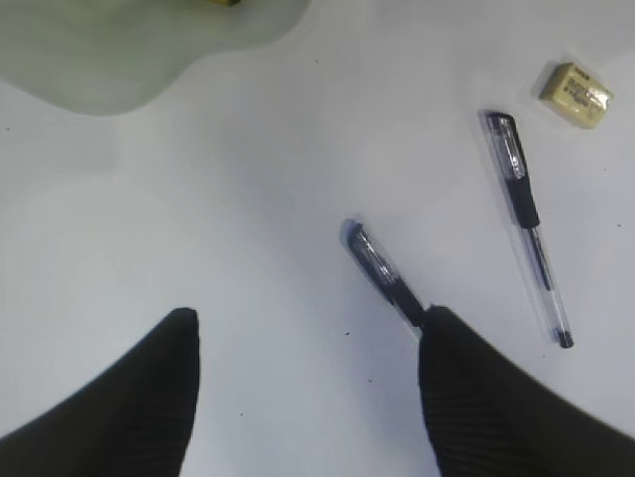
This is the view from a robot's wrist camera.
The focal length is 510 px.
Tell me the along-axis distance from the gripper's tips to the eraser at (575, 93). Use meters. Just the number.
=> 0.178
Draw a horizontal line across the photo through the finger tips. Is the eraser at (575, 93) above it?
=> yes
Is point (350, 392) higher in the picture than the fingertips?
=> no
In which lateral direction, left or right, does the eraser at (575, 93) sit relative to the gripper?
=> right
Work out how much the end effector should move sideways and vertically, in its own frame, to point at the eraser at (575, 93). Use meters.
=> right by 0.141; up by 0.032
